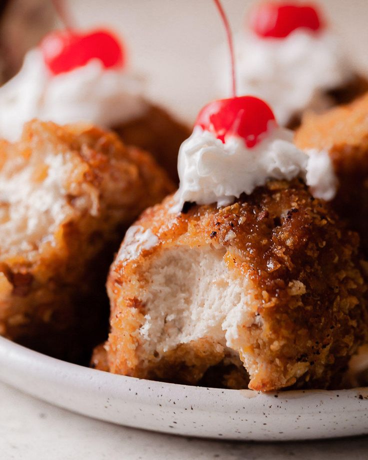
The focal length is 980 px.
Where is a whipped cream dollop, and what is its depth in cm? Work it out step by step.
Position in the image: (247, 167)
Endpoints: (178, 170), (331, 163)
Apparent size = sqrt((331 - 178)^2 + (170 - 163)^2) = 153 px
Real size: about 3.4 cm
Distance from the camera = focal length * real size / apparent size = 980 * 3.4 / 153 = 21.8 cm
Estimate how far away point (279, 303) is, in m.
0.20
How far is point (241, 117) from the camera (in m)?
0.21
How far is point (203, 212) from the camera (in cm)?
21.1
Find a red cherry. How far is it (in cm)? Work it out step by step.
Position in the image: (80, 50)
Endpoints: (41, 50), (122, 49)
Apparent size = sqrt((122 - 41)^2 + (50 - 49)^2) = 81 px
Real size: about 2.4 cm
Distance from the camera = focal length * real size / apparent size = 980 * 2.4 / 81 = 29.0 cm
